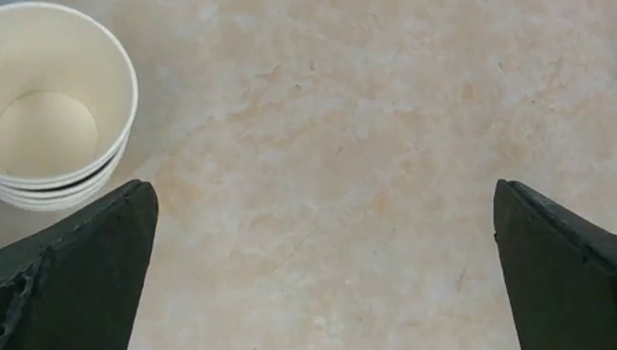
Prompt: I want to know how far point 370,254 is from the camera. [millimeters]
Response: 545 millimeters.

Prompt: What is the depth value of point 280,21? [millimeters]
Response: 542 millimeters.

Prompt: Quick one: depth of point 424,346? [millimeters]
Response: 553 millimeters.

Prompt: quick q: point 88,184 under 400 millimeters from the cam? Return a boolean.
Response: True

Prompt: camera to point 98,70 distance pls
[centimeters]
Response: 33.0 centimeters.

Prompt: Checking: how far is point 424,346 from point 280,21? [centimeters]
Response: 32.5 centimeters.

